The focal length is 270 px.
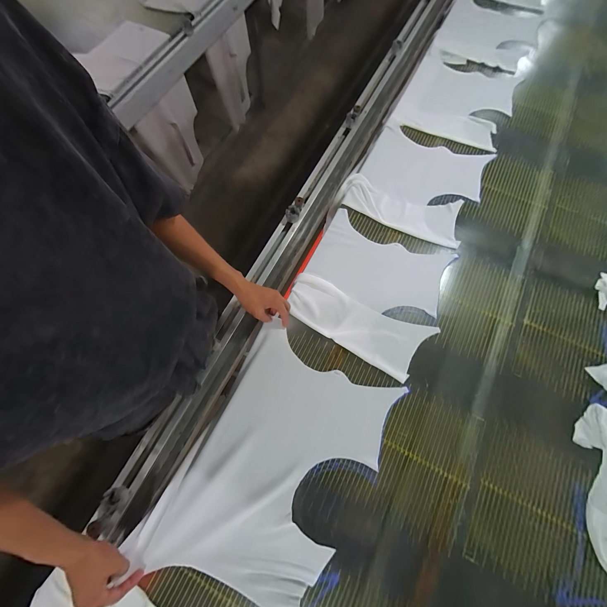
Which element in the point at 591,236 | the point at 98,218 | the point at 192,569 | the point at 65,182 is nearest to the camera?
the point at 65,182

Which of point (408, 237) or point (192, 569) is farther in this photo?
point (408, 237)

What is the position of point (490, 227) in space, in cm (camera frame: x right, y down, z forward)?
(54.9, -22.3, 80.0)

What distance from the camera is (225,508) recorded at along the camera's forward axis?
56.0 cm

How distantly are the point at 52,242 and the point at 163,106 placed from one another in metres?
1.254

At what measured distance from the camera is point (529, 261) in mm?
777

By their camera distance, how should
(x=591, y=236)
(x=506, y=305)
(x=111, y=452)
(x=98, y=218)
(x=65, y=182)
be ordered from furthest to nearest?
(x=111, y=452) → (x=591, y=236) → (x=506, y=305) → (x=98, y=218) → (x=65, y=182)

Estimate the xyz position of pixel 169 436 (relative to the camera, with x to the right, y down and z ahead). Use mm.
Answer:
(-291, 288, 593)

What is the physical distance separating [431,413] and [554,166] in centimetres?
96.4

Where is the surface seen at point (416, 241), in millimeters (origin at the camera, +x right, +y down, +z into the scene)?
(320, -175, 771)

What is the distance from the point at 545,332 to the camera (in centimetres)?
70.7

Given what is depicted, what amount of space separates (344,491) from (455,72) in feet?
4.993

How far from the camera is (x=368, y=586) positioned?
52.3 cm

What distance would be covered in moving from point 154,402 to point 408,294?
2.044 ft

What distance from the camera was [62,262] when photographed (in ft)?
0.777

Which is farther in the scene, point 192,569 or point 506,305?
point 506,305

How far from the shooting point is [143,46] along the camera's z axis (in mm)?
1046

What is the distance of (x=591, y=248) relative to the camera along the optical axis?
0.805 metres

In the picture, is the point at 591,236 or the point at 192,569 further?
the point at 591,236

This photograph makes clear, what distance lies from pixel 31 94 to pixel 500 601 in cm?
96.4

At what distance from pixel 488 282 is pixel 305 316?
51.0 cm

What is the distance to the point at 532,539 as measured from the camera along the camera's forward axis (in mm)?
557

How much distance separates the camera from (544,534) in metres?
0.560
